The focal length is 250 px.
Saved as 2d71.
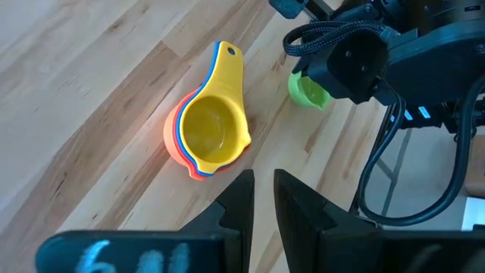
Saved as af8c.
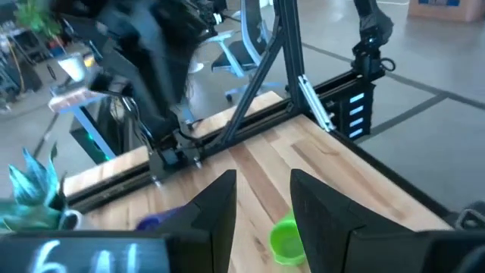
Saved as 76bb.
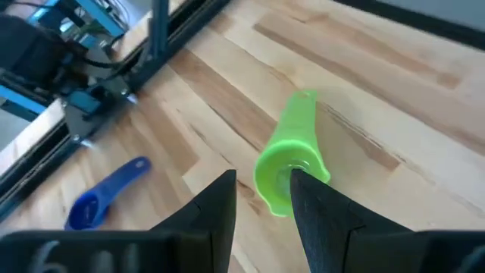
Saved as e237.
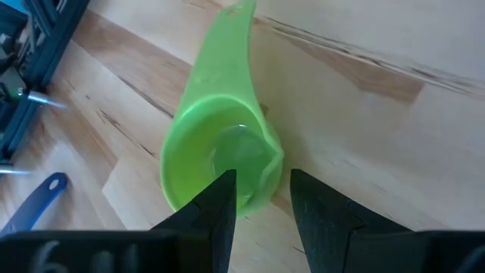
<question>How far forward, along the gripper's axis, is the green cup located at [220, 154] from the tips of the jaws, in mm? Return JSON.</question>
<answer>{"value_mm": 39}</answer>
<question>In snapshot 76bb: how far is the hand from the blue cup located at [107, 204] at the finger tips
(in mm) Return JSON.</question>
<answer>{"value_mm": 290}</answer>
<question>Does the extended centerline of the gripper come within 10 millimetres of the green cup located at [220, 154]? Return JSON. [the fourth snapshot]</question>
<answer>{"value": false}</answer>
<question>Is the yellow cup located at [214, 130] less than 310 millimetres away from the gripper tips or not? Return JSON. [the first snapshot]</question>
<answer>{"value": true}</answer>
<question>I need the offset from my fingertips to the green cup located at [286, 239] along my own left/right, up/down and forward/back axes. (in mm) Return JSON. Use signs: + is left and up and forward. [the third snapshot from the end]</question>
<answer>{"left_mm": -57, "up_mm": -229, "forward_mm": 216}</answer>
